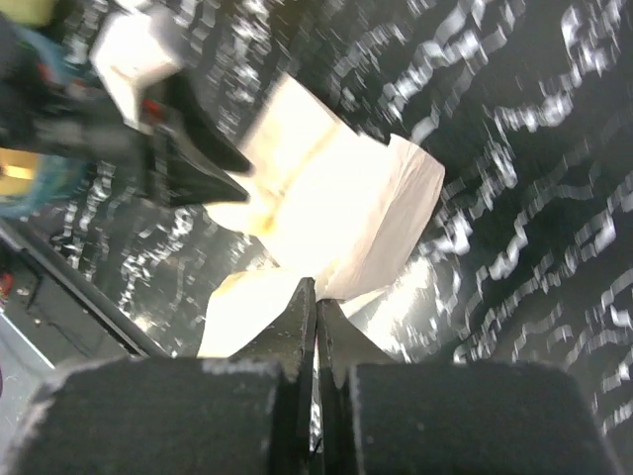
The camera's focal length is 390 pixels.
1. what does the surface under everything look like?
it's a shiny black surface with white, marble-like veining.
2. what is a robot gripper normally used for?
it's used for grabbing, holding and moving objects.
3. Which one is more distant from the lens: the spot at (x=50, y=269) or the point near (x=336, y=198)?
The spot at (x=50, y=269)
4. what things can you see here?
there's a crumpled cream-coloured sheet, black gripper fingers in front, another blurry black gripper-like thing, and a bluish item with some yellow at the left edge.
5. What's the camera depth reading for the spot at (x=578, y=71), in inches?
~14.1 inches
